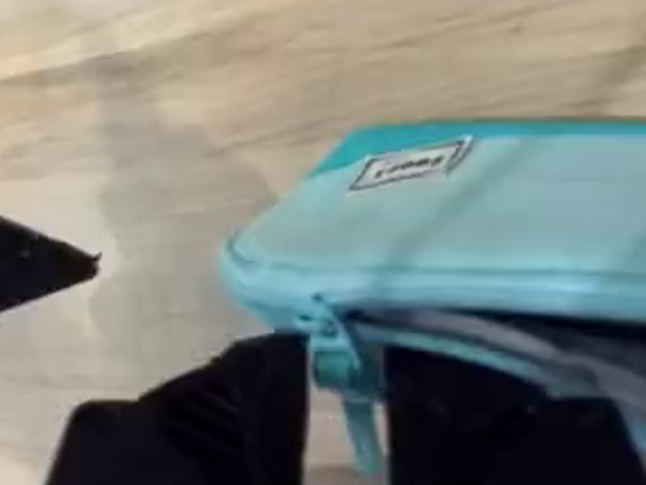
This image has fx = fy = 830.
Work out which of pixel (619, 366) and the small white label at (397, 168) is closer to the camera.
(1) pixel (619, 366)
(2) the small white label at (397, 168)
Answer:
1
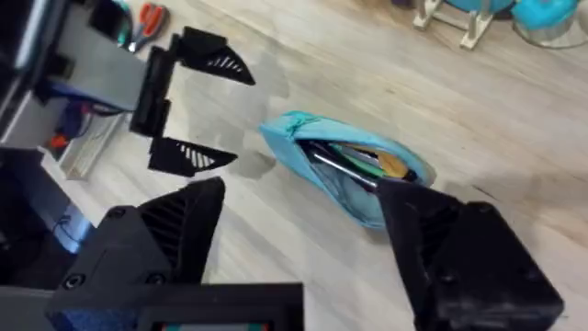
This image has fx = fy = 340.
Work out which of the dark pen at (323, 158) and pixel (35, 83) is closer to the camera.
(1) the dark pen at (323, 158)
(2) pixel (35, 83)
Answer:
2
